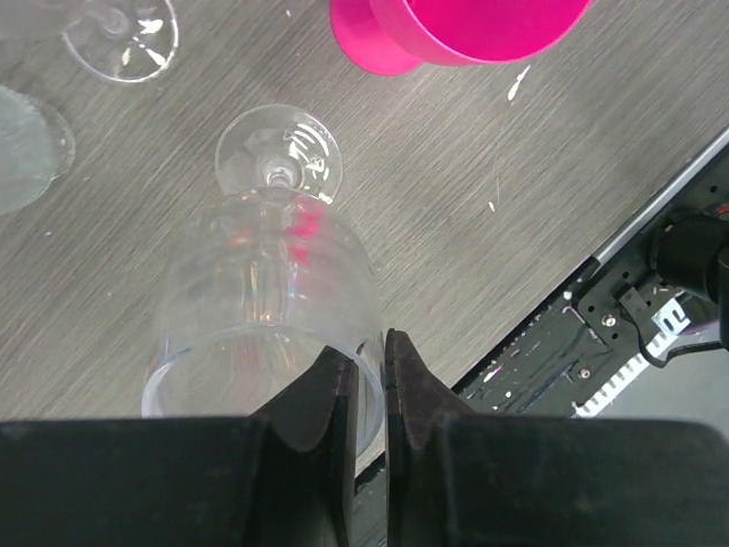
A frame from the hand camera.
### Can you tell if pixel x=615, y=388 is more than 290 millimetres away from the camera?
Yes.

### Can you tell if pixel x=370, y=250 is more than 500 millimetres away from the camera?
No.

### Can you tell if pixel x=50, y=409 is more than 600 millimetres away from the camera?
No.

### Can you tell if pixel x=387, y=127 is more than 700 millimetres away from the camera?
No.

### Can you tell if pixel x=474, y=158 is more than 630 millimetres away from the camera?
No.

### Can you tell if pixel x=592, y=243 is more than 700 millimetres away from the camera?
No.

